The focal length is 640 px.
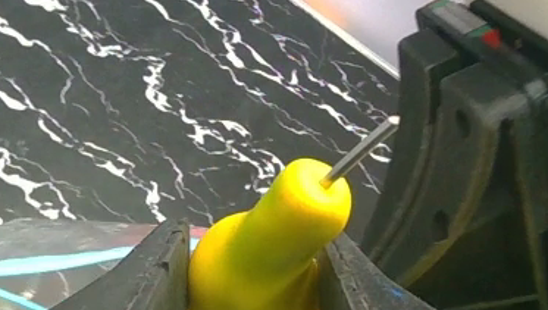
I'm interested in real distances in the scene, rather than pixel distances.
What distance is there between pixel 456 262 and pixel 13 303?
313 millimetres

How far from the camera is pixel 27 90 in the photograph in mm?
522

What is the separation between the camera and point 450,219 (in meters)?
0.174

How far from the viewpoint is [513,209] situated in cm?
17.5

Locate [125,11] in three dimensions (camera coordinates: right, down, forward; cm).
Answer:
(-14.6, -14.2, 62.5)

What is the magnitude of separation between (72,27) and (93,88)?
0.247 feet

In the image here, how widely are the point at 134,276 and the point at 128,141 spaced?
43.8cm

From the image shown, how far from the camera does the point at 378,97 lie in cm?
69.7

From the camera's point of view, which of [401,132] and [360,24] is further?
[360,24]

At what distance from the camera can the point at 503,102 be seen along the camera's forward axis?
153mm

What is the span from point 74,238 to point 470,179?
35.8 centimetres

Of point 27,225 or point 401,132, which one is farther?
point 27,225

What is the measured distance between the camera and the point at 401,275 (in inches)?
7.54

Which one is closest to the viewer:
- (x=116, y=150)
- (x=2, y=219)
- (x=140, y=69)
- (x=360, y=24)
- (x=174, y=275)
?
(x=174, y=275)

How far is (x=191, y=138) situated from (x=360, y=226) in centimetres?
17.1

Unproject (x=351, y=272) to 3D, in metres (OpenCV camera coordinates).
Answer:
(0.014, 0.021, 0.111)

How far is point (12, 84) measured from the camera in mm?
520

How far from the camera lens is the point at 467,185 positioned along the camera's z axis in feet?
0.542

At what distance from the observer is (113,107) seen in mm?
546

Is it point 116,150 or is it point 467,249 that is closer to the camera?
point 467,249

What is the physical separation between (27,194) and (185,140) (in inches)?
5.71

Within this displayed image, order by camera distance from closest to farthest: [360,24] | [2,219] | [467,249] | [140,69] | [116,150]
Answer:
[467,249] < [2,219] < [116,150] < [140,69] < [360,24]

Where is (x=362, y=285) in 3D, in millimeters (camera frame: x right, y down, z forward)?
(14, 21, 104)
